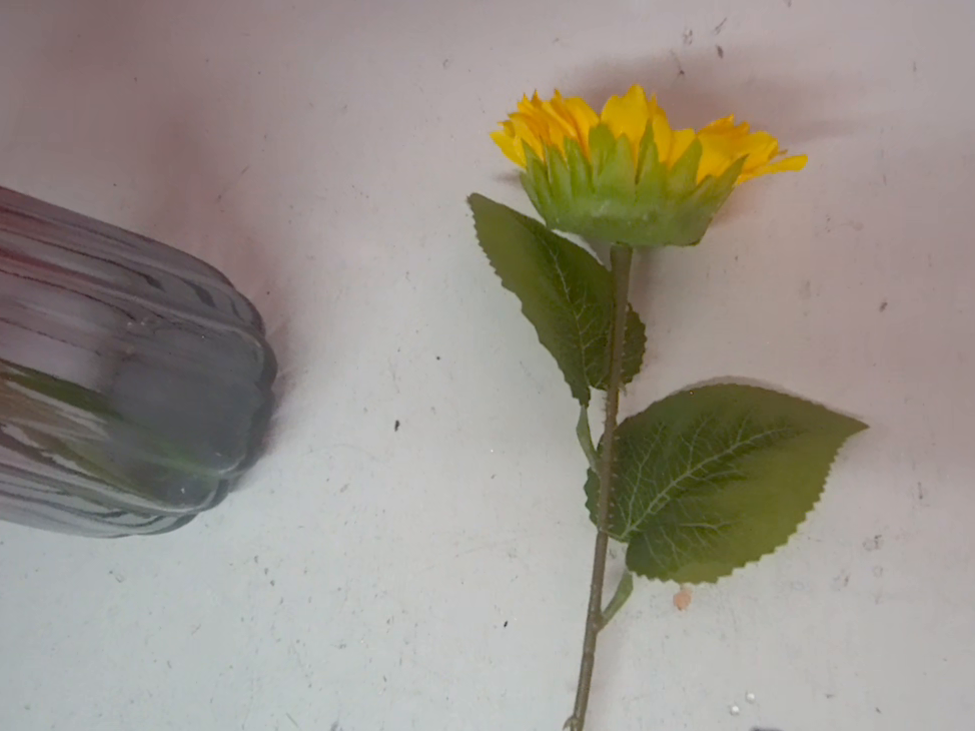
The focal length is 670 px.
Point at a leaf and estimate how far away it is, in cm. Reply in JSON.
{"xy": [722, 459], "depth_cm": 22.2}
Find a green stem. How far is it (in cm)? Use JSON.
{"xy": [622, 254], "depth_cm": 22.7}
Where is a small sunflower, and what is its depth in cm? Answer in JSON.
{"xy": [622, 179], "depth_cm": 19.9}
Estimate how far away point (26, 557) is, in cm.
28.4
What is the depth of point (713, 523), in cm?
21.2
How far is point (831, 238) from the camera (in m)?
0.243
